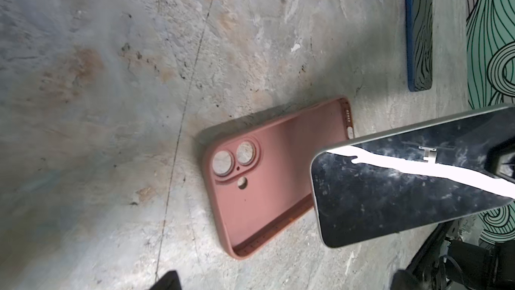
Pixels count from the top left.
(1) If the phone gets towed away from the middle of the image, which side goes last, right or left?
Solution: left
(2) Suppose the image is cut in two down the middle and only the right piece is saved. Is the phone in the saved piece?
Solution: yes
